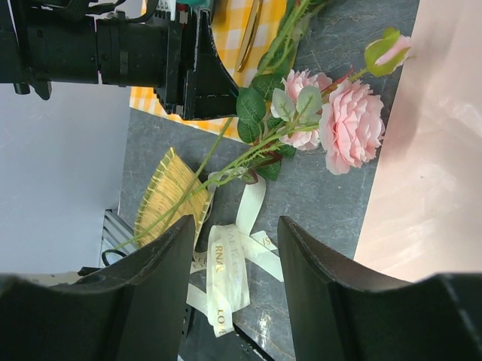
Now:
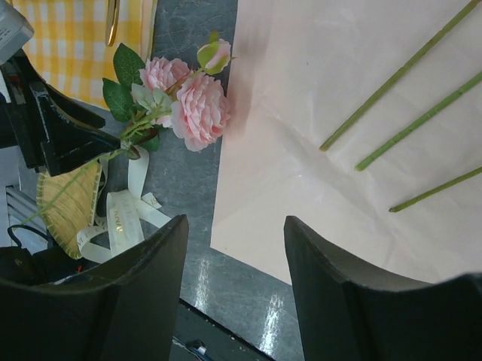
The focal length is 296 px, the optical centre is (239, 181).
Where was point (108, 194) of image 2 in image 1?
[213, 227]
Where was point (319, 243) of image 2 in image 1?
on the gripper
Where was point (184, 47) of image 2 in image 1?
[333, 67]
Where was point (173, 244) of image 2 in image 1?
on the gripper
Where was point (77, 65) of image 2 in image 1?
hidden
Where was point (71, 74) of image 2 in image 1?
hidden
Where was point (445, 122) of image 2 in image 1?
out of view
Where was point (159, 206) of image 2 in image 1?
[273, 248]
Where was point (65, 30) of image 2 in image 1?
hidden
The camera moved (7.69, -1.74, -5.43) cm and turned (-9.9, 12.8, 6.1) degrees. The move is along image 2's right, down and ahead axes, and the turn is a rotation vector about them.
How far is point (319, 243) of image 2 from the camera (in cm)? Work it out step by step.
Same point in image 1: it moves with the camera, so can't triangulate
Depth ≈ 10.5 cm
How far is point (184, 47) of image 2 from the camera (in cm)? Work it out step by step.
Same point in image 1: (333, 67)
Lens distortion: small
With the camera's turn undone = (333, 67) rotated by (9.9, -12.8, -6.1) degrees = (253, 3)
Shift in x = 253 - 184 = 69 px
Pixels from centre = 253 - 239 = 14 px
Depth = (focal length · move right - pixels from centre · move ahead) / shift = (296 · 7.69 - 14 · (-5.43)) / 69 = (2276.24 - (-76.02)) / 69 = 2352.26 / 69 = 34.1 cm
